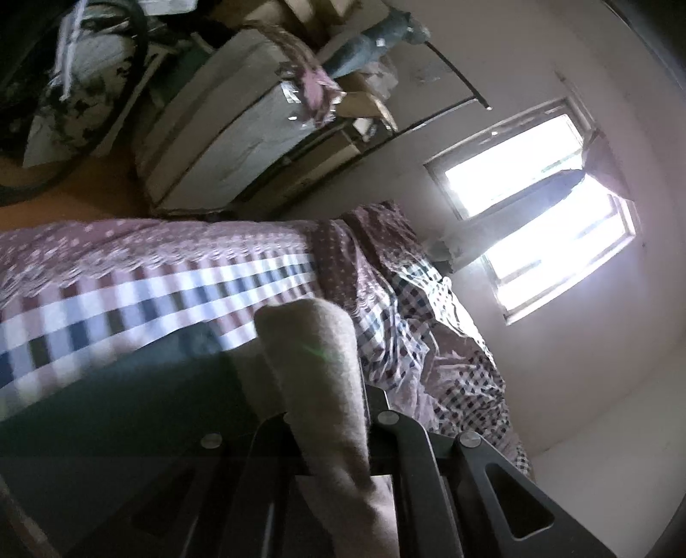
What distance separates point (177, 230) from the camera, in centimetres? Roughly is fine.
Around 36 centimetres.

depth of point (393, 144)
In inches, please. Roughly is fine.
Estimated at 45 inches.

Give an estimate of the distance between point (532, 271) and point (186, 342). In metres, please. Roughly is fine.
roughly 1.59 metres

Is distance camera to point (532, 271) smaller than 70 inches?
Yep

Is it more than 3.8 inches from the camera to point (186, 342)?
Yep

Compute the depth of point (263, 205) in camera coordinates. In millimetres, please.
1129 millimetres from the camera.

